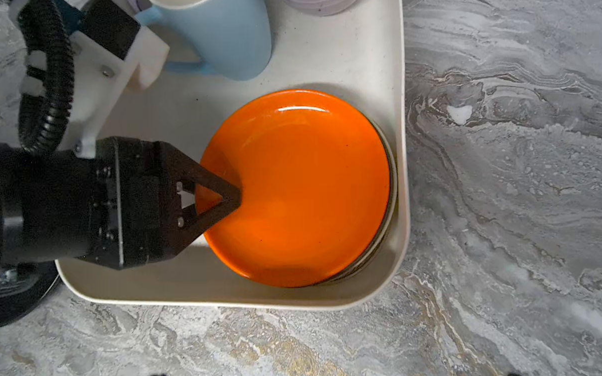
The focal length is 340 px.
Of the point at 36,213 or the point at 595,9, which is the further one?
the point at 595,9

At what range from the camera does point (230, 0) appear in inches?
10.37

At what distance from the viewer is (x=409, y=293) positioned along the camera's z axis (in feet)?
0.848

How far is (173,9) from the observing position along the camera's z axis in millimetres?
257

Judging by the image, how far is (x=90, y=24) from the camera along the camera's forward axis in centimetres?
20.8

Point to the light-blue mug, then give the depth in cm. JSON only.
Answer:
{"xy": [213, 15], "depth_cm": 26.4}

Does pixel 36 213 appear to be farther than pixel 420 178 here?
No

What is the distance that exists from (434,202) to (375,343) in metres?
0.117

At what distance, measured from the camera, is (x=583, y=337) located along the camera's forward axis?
0.218 m

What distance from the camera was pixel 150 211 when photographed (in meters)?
0.196

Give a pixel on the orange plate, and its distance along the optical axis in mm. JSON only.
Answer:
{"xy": [296, 187], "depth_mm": 271}

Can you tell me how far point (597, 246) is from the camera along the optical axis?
0.759 feet

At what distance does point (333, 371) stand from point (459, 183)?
0.577ft

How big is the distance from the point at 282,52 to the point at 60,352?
1.100ft

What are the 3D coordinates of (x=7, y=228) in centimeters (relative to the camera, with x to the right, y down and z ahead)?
(-13.4, 1.8, 16.9)

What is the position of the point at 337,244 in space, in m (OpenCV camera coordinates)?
(0.028, 0.040, 0.247)

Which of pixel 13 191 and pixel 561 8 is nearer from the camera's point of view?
pixel 13 191

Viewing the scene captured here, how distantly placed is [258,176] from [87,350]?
215mm

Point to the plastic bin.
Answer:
(395,42)

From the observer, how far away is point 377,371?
0.249m
